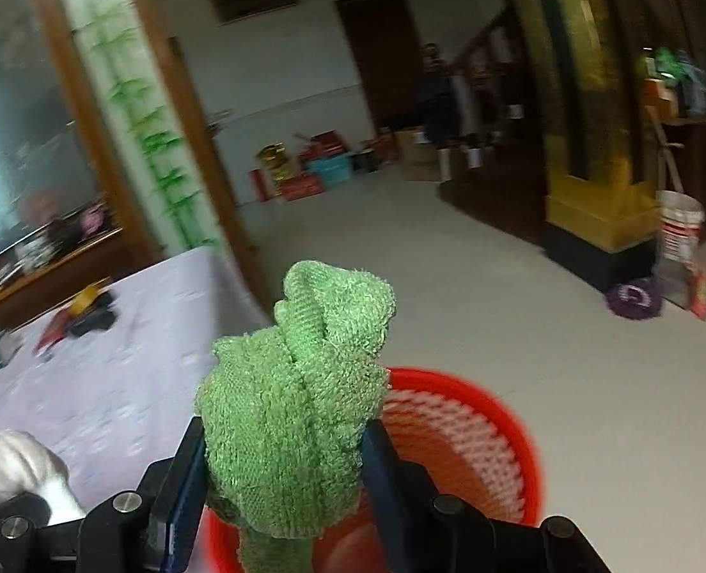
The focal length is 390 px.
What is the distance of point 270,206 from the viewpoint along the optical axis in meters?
4.026

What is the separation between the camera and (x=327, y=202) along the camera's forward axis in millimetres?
3636

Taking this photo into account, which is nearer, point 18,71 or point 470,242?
point 18,71

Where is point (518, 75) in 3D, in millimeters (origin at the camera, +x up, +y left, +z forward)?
(1702, -1399, 2646)

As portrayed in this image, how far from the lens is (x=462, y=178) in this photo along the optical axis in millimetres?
2949

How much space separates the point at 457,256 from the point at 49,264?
1956 mm

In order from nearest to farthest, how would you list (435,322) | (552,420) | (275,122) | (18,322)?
(18,322), (552,420), (435,322), (275,122)

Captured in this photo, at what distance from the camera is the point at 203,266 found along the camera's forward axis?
2.362 feet

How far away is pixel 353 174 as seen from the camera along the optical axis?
4.288m

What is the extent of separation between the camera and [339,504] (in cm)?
10.5

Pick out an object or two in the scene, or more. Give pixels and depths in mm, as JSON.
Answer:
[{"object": "red basket", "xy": [477, 446], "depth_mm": 260}, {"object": "pale floor", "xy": [611, 395], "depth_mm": 1110}, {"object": "knotted green towel", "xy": [298, 414], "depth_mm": 100}]

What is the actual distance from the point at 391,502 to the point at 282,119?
4574mm

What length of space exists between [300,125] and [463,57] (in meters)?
2.273

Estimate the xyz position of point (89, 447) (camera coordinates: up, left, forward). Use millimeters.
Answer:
(-170, 276, 323)

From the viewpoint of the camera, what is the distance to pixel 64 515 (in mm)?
106

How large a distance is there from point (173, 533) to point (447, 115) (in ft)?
9.939

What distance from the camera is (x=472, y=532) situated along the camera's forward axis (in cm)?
6.5

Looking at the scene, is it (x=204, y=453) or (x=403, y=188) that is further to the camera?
(x=403, y=188)
